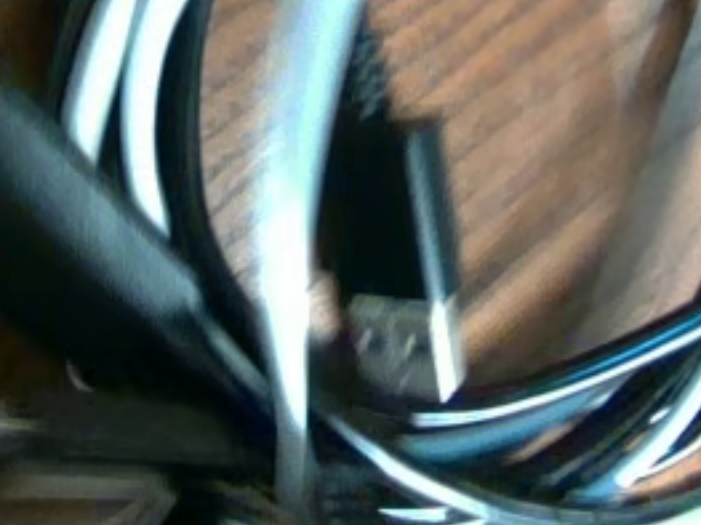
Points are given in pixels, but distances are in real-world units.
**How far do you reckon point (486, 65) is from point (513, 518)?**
They're about 0.058 meters apart.

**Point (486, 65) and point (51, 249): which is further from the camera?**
That would be point (486, 65).

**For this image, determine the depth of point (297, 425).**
That's 0.093 meters.

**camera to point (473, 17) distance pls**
The camera is 0.108 meters from point (473, 17).

